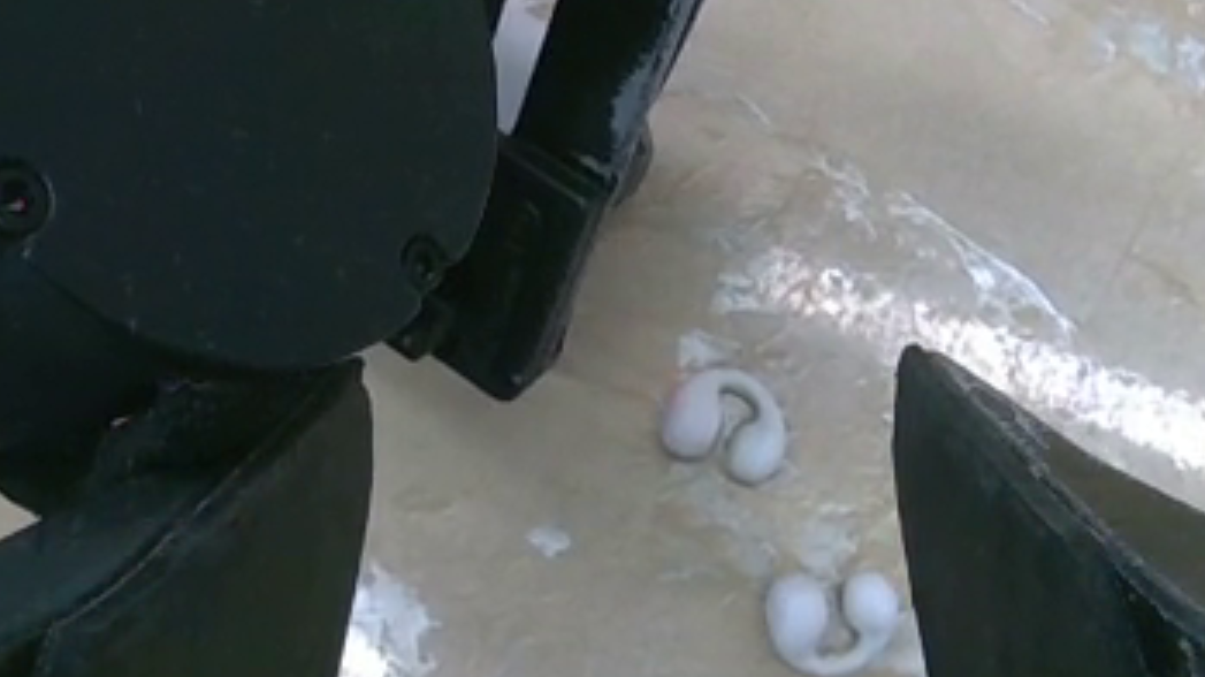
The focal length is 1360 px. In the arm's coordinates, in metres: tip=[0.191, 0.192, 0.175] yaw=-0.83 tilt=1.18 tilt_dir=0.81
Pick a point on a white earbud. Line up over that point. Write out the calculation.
White earbud: pixel (695, 412)
Where the gripper would land: (746, 509)
Gap right in the picture ≈ -0.009 m
Gap up in the picture ≈ 0.019 m
Picture right, in the arm's axes = (cos(yaw), sin(yaw)) = (cos(-0.83), sin(-0.83)) = (0.675, -0.738)
Picture up, in the arm's axes = (-sin(yaw), cos(yaw)) = (0.738, 0.675)
Move = gap right × picture right + gap up × picture up = -0.009 × (0.675, -0.738) + 0.019 × (0.738, 0.675) = (0.008, 0.019) m
New position = tip + move = (0.191, 0.192) + (0.008, 0.019) = (0.199, 0.211) m
Distance to move = √(0.008² + 0.019²) = 0.021 m
Lined up already (within 0.02 m)? 0.021 ≥ 0.02, so no
